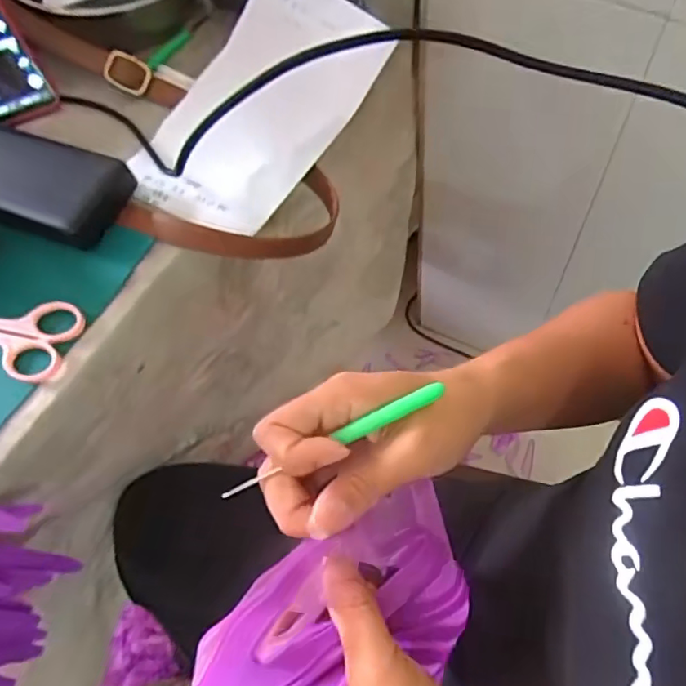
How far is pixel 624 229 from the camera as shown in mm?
800

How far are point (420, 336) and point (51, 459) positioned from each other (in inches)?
34.82

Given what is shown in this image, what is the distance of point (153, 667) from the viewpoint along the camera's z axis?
3.145 feet

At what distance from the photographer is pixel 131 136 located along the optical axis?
0.499 m

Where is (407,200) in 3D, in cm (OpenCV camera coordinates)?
(10.6, -21.1, 81.2)

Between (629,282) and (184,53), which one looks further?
(629,282)

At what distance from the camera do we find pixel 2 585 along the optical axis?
1.218ft

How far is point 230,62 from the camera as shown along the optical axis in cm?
49.6

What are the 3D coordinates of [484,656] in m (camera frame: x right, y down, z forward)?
(0.097, 0.211, 0.345)

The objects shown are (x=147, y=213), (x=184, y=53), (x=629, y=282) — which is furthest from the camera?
(x=629, y=282)

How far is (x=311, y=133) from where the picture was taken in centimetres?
47.9

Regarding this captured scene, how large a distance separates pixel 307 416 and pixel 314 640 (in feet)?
0.334

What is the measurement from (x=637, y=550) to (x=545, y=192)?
677 millimetres

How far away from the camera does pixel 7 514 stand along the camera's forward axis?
36.1 centimetres

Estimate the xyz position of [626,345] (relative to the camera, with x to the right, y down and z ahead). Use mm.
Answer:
(208, 2, 362)

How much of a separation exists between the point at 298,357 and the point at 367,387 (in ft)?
1.511

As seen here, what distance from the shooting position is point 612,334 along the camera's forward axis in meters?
0.361

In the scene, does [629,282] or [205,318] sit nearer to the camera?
[205,318]

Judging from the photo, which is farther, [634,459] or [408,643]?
[408,643]

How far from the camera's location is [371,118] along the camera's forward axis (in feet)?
1.961

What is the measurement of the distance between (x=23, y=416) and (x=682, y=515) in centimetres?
38.3

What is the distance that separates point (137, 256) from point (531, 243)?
2.141 ft

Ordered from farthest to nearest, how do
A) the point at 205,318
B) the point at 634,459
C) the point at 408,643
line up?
1. the point at 205,318
2. the point at 408,643
3. the point at 634,459
